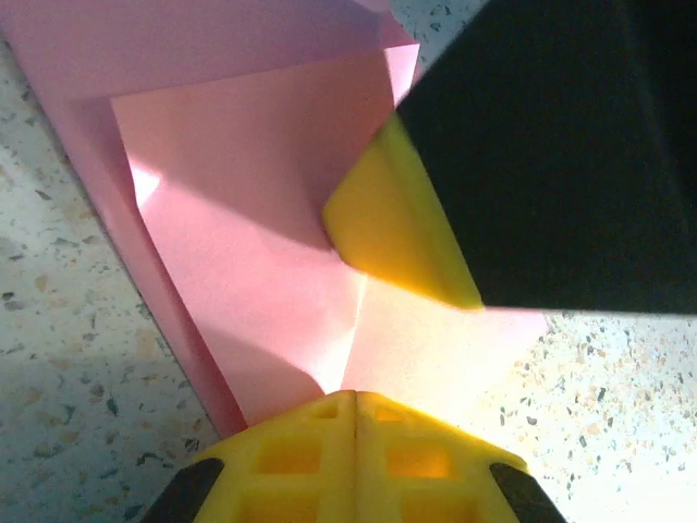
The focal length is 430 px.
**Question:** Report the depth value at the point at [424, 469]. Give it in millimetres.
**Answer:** 72 mm

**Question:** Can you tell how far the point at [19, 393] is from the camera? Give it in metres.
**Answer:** 0.071 m

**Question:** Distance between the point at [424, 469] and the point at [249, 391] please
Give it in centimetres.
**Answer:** 3.7 cm

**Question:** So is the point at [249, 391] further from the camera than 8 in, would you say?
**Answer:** no

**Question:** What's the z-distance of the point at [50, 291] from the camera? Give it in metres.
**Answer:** 0.075 m

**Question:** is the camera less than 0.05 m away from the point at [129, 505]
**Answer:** no

